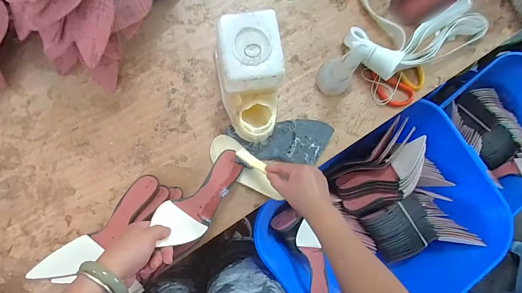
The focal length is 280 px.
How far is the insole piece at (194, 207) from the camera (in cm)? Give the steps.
Endpoints: (156, 243), (241, 171)
Actual size ≈ 20.0 cm
Apparent size = sqrt((241 - 156)^2 + (243 - 171)^2) = 111 px
Depth = focal length * actual size / apparent size = 280 * 20.0 / 111 = 50.5 cm
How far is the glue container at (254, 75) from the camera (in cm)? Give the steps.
Endpoints: (244, 12), (259, 142)
Actual size ≈ 24.4 cm
Apparent size = sqrt((259 - 244)^2 + (142 - 12)^2) = 131 px
Depth = focal length * actual size / apparent size = 280 * 24.4 / 131 = 52.2 cm
